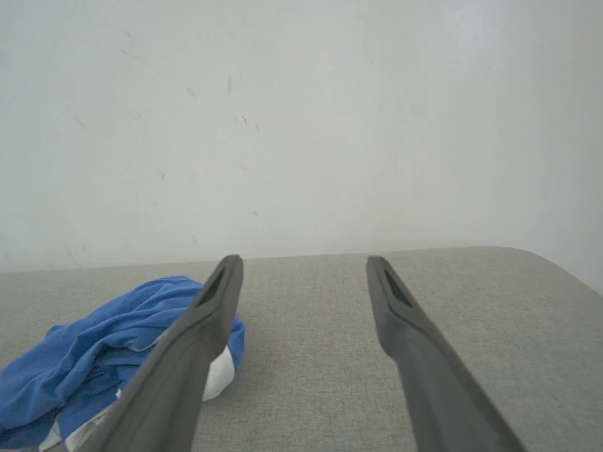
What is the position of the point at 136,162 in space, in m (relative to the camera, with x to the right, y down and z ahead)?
(-0.287, -0.111, 0.552)

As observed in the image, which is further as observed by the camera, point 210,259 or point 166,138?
point 210,259

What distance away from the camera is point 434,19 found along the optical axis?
1.480 ft

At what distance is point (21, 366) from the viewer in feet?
0.69

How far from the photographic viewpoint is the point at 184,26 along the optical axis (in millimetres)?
474

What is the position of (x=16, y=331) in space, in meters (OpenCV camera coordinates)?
(-0.320, 0.117, 0.334)

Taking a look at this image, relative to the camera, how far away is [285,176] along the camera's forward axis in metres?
0.55

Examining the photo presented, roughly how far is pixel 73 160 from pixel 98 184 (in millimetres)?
55

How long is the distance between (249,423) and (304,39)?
1.610ft

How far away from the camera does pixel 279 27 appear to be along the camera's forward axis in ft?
1.54

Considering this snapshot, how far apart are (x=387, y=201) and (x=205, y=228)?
1.117 ft

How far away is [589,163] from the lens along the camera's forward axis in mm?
503

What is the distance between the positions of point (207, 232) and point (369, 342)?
0.41m

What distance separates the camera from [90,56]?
495mm

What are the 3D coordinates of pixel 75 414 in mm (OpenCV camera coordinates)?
(-156, 129, 201)

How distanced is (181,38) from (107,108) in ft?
0.56

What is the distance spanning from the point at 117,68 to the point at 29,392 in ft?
1.58

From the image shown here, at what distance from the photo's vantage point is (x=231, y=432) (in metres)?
0.21

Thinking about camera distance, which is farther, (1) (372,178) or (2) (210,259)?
(2) (210,259)

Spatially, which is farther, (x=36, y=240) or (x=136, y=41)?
(x=36, y=240)

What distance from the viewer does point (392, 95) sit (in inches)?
19.27

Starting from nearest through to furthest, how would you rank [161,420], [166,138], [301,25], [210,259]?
[161,420] < [301,25] < [166,138] < [210,259]

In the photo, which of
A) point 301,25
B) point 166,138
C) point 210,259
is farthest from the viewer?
point 210,259
